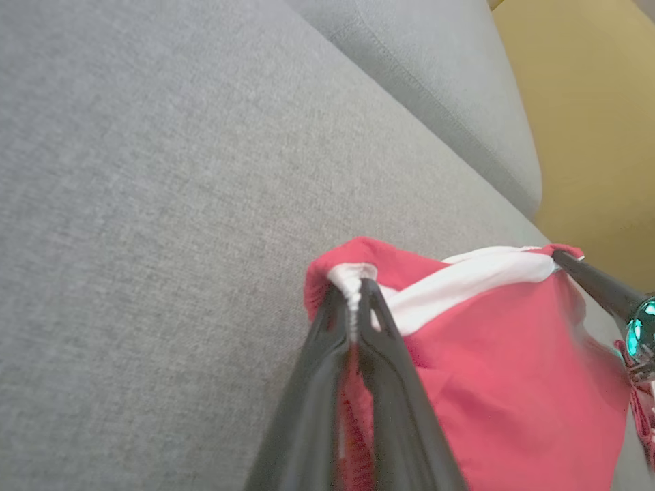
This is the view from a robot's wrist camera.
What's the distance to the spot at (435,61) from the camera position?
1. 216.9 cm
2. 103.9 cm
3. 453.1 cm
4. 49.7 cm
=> 4
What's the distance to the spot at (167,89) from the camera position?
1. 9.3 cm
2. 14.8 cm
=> 2
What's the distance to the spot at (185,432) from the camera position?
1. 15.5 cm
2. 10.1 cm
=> 2
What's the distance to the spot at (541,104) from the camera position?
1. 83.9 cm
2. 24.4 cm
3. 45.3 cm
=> 1
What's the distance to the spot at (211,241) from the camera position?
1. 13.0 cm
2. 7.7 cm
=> 1
